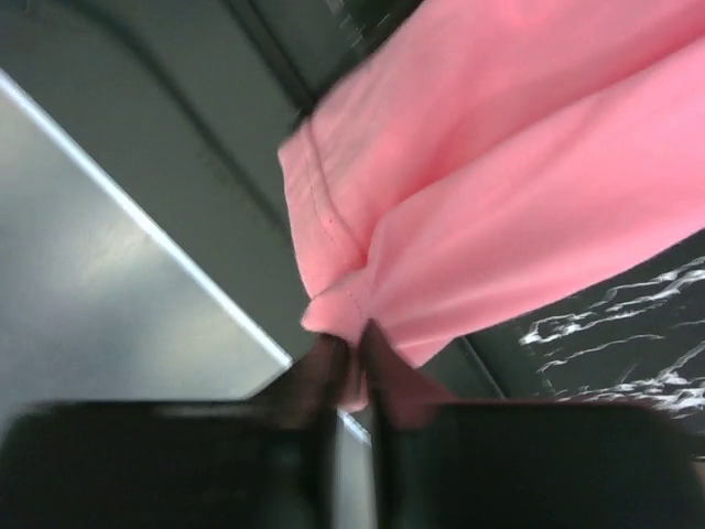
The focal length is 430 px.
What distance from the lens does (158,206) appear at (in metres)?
0.26

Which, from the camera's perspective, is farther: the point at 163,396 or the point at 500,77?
the point at 163,396

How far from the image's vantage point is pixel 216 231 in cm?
27.2

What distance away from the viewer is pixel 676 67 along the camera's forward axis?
0.18 meters

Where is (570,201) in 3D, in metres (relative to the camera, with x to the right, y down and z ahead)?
(0.097, -0.031, 0.196)

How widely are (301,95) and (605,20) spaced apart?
140mm

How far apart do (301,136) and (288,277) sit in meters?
0.10

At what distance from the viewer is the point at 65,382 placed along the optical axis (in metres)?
0.36

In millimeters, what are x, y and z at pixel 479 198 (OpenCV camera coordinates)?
(54, -31, 191)

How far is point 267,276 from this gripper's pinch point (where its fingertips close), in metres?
0.15

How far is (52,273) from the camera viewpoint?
11.78 inches

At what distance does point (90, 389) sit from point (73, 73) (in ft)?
0.87

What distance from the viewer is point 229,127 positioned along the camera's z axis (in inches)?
9.16

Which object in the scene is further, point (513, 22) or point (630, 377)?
point (630, 377)

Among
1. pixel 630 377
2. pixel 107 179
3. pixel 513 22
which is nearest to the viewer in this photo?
pixel 513 22

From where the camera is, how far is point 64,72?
0.714 ft

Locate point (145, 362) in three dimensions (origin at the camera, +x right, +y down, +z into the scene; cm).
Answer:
(-17.0, 7.5, 34.7)

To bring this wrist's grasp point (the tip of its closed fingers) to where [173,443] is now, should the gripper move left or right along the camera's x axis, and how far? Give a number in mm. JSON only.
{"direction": "left", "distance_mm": 16}

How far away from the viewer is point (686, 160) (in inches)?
7.67

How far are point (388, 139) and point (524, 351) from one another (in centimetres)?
21.5

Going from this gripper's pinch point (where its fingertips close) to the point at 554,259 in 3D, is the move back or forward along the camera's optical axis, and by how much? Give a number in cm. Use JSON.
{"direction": "forward", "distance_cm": 5.7}

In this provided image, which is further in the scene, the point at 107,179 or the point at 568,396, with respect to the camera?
the point at 568,396

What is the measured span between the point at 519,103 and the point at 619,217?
7.6 cm

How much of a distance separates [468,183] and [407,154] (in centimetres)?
3.0

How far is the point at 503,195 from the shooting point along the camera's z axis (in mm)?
192

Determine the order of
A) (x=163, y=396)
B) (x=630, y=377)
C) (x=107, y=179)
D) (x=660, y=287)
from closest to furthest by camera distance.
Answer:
(x=107, y=179), (x=660, y=287), (x=630, y=377), (x=163, y=396)

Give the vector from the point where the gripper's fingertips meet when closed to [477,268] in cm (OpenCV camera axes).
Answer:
(5.9, -2.0, 5.4)
